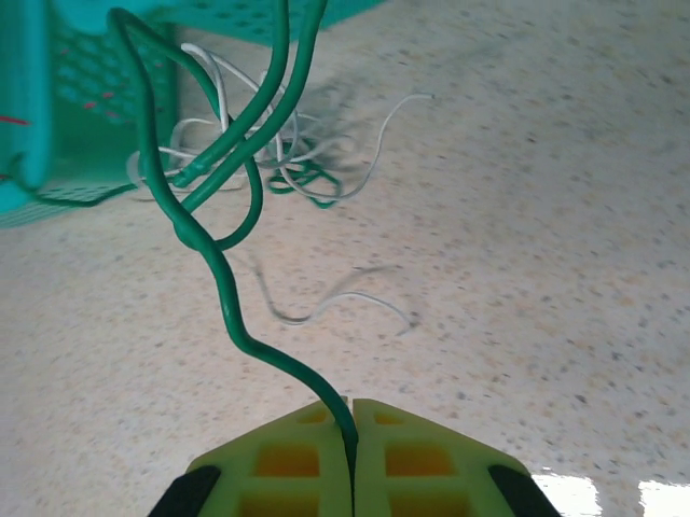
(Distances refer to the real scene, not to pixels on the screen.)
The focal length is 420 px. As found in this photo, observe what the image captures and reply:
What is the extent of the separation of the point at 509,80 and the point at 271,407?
0.213 meters

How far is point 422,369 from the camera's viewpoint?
207mm

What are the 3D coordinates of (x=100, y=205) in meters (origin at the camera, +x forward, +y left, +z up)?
(0.320, 0.188, 0.044)

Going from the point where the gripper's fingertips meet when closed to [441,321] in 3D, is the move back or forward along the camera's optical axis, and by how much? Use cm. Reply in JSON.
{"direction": "forward", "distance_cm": 11.1}

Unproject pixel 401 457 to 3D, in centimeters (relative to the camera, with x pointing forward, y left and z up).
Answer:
(7.2, -0.9, -3.3)

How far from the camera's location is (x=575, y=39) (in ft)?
0.594

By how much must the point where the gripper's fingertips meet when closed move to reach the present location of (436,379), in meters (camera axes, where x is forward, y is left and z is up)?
(0.111, -0.042, -0.022)

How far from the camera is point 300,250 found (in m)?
0.240

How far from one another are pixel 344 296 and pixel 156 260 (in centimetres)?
14.7

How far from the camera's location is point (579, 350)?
0.177 metres

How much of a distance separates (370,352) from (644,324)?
0.397ft

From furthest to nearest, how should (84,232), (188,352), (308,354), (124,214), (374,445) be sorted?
(84,232) → (124,214) → (188,352) → (308,354) → (374,445)

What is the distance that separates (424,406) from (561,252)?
0.315 feet

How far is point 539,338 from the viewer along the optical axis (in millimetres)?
184

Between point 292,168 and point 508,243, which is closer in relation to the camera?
point 508,243

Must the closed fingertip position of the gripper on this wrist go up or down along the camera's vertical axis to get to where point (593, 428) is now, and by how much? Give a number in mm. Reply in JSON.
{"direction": "down", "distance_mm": 34}

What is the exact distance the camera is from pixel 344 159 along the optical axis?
0.229m

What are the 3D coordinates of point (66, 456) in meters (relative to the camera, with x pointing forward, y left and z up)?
(0.330, 0.222, -0.153)

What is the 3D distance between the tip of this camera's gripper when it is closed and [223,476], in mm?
37

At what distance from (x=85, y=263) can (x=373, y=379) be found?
25.0cm

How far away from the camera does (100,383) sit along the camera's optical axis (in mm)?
314

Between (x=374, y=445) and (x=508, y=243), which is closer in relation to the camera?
(x=374, y=445)

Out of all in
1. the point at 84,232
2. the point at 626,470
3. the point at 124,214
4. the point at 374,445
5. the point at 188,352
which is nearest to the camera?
the point at 374,445

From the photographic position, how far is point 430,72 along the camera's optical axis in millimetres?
209

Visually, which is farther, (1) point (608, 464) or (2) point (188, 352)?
(2) point (188, 352)

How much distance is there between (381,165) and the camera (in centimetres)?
22.0

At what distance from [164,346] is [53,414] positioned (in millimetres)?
144
